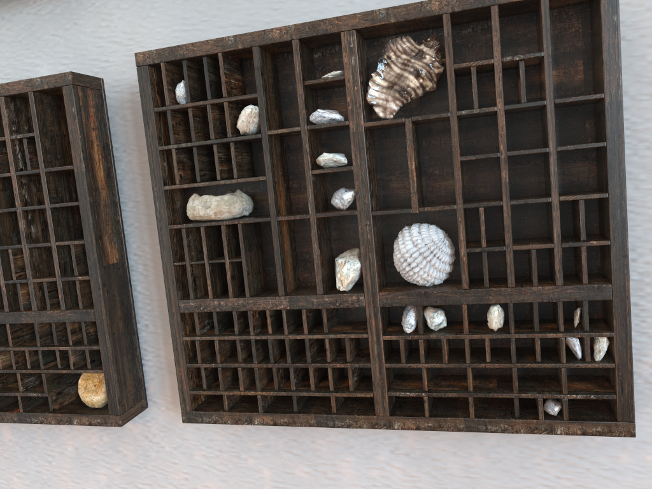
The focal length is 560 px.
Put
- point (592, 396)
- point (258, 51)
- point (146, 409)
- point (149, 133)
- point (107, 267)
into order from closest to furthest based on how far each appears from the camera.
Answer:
point (592, 396), point (258, 51), point (149, 133), point (107, 267), point (146, 409)

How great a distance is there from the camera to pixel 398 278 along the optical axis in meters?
0.61

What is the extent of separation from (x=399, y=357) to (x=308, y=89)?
0.29 metres

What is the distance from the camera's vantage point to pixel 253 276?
0.61 metres

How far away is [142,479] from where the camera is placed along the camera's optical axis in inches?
29.0

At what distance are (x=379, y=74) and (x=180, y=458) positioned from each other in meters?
0.53

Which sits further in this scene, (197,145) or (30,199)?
(30,199)

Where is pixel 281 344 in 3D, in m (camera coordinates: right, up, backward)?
(-0.05, -0.12, -0.63)

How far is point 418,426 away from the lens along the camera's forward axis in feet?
1.87

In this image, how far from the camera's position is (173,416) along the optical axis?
0.71 meters

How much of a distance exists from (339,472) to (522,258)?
32cm

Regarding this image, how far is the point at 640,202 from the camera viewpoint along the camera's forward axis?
550 millimetres

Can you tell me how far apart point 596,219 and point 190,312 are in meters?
0.44

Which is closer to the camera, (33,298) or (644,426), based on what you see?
(644,426)

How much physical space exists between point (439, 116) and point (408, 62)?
0.06 m

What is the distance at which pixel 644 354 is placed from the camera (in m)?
0.56

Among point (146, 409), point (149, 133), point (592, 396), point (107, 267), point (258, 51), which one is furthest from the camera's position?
point (146, 409)

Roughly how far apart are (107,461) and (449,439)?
45cm

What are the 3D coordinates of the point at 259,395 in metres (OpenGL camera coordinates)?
(-0.07, -0.17, -0.62)

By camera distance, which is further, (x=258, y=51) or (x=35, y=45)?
(x=35, y=45)

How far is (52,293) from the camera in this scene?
26.8 inches

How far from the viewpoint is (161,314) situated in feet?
2.33

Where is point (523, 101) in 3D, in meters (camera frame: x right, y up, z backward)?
(0.18, 0.13, -0.51)
